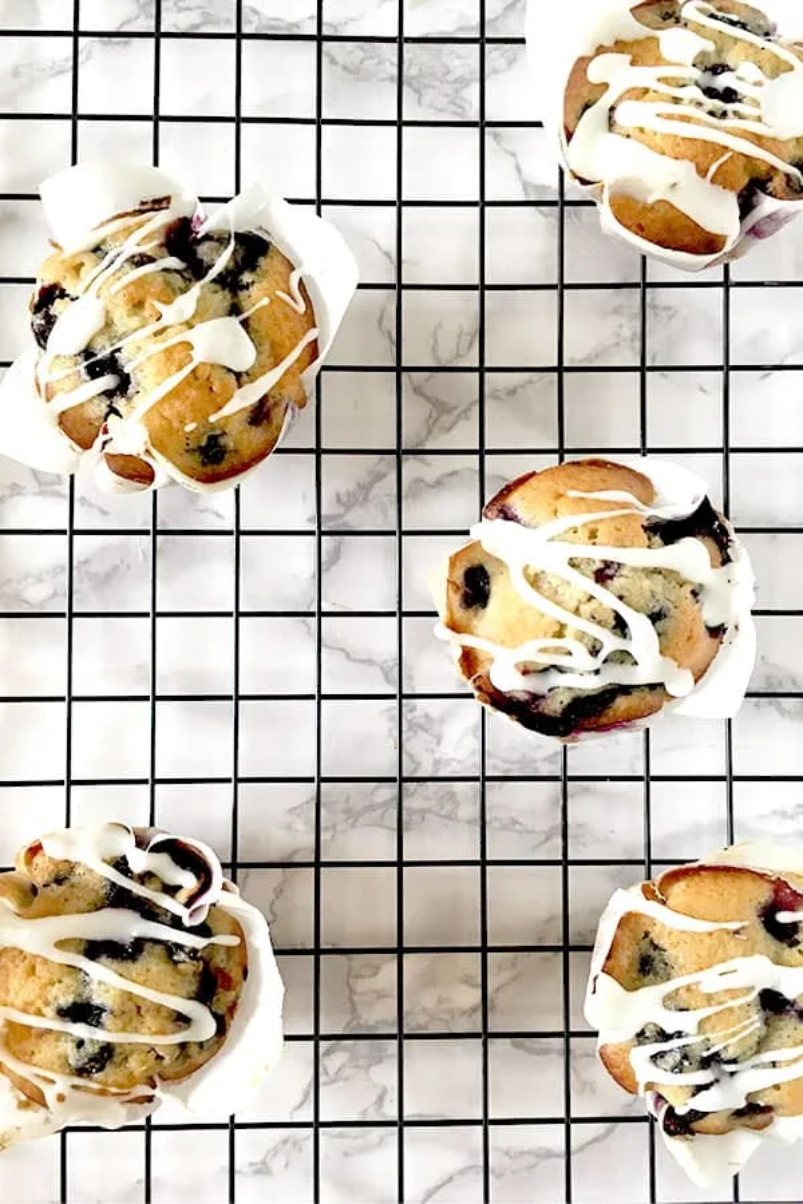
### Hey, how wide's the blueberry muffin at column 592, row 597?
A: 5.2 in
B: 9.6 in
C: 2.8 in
C

